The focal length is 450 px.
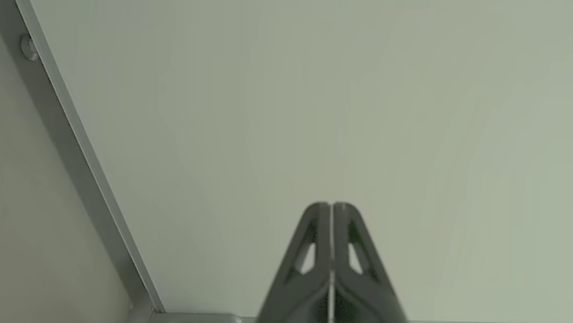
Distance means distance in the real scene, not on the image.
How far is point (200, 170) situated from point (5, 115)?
0.30 metres

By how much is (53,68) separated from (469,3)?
1.898 ft

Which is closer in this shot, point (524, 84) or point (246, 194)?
point (524, 84)

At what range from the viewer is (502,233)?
2.309 feet

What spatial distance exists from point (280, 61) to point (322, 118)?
0.330ft

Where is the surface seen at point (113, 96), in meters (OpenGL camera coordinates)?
(-0.253, 0.093, -0.687)

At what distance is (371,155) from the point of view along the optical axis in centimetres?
68.0

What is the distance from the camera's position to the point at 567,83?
0.57 m

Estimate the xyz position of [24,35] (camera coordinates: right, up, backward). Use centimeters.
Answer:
(-36.5, 17.4, -66.3)

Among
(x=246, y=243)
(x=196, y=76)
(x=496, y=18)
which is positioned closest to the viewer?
(x=496, y=18)

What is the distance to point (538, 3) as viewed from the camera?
540 mm

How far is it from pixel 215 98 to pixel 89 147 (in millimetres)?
230

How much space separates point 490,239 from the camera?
2.341ft

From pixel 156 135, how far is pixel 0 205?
24.7cm

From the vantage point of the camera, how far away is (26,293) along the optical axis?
681mm

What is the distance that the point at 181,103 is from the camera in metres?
0.68

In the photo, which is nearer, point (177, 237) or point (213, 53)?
point (213, 53)

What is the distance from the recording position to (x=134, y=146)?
2.370 ft

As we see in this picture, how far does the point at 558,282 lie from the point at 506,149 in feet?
0.95

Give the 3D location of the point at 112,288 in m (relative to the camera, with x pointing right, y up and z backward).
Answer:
(-0.342, -0.251, -0.866)

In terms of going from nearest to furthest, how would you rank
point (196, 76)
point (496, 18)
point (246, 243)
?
1. point (496, 18)
2. point (196, 76)
3. point (246, 243)

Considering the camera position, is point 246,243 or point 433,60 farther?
point 246,243

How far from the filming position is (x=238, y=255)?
2.621 ft
